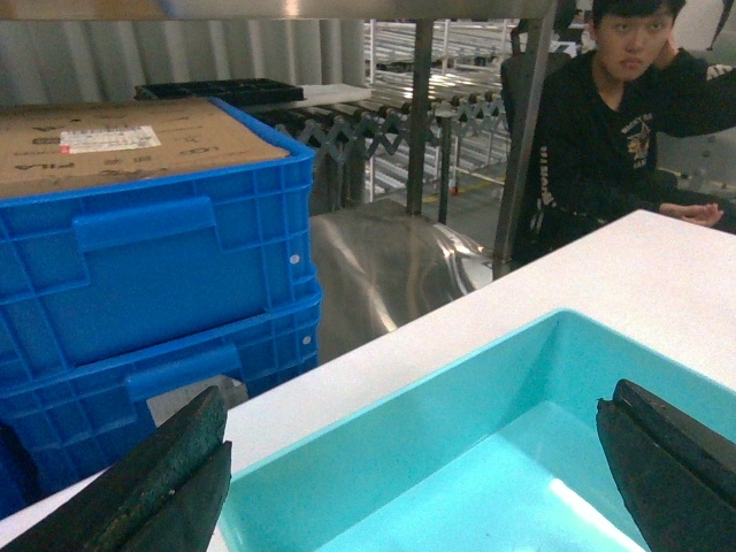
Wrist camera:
Determine whether point 76,395 is positioned farther from the camera than the blue box located at 460,381.
Answer: yes
At what distance from the camera does point 339,422 appear?
Answer: Depth: 28.3 cm.
Point 409,217 — depth?
Answer: Somewhere near 152.9 cm.
Could you check if point 397,452 is closer to the camera than 20 cm?
Answer: no
